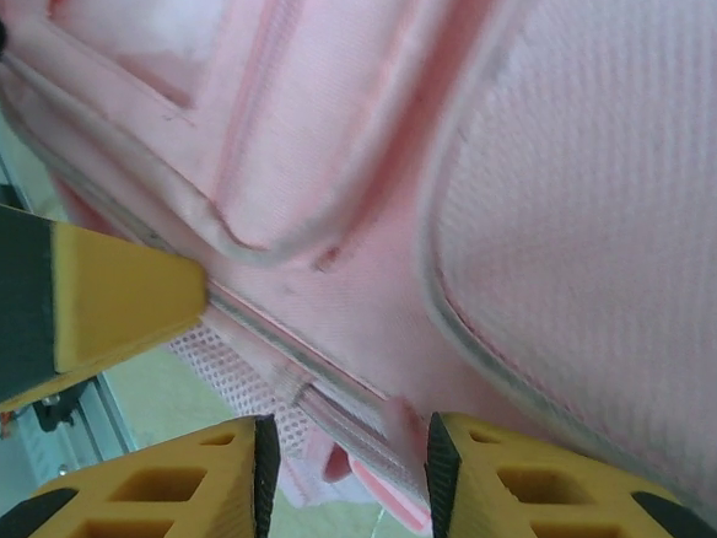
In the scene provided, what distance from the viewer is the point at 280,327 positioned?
0.402 feet

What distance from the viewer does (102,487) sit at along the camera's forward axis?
64 mm

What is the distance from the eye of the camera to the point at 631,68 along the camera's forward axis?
0.214ft

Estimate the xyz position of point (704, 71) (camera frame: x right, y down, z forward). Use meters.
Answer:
(0.045, -0.026, 0.063)

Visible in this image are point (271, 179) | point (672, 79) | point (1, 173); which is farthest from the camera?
point (1, 173)

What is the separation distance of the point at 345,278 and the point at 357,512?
0.406 feet

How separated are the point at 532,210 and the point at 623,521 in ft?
0.142

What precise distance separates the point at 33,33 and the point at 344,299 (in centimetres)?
14.5

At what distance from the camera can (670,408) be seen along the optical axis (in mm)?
70

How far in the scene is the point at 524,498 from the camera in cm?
7.4

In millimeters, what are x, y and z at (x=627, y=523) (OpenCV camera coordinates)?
(31, 30, 57)

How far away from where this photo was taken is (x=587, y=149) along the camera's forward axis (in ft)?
0.229

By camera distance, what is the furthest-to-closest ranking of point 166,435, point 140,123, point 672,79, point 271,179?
point 166,435 → point 140,123 → point 271,179 → point 672,79

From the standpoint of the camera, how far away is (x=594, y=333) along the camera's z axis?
0.073m

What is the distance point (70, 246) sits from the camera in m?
0.114

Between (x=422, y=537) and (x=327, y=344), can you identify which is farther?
(x=422, y=537)

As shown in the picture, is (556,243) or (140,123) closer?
(556,243)

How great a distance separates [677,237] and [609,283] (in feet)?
0.035

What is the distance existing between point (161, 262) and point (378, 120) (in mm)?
73

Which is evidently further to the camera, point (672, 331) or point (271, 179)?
point (271, 179)

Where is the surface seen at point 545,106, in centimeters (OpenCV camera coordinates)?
(2.8, -2.4, 7.2)

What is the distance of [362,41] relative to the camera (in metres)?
0.089
